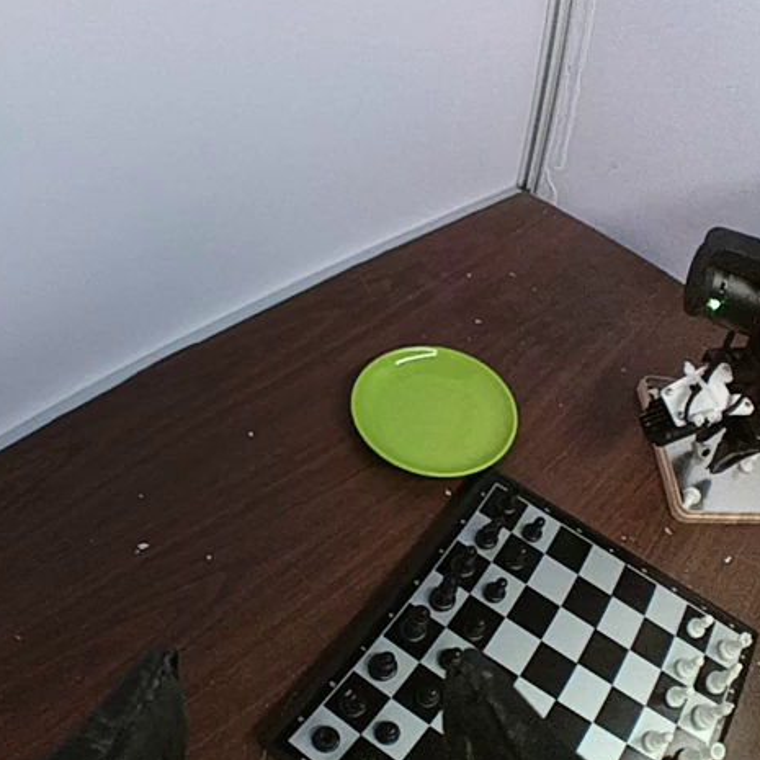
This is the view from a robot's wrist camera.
In the end effector's frame, what is the left/right and up/down move toward the white chessman seen at (706, 718) in inches? 11.1 in to the right; 9.3 in down
In gripper-forward terms, how far away is the white pawn seen at (698, 625) from the tips in inches? 6.3 in
gripper pushed 12 in where it points... still short of the board seen at (585, 633)? Yes or no? no
Left or right of the claw is the board seen at (585, 633)? right
How far to the left or right of where the gripper is pointing is the white pawn seen at (698, 625) in inches? 11.6 in to the right
The distance from the gripper fingertips to the green plate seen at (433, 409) is what in inches? 16.4 in
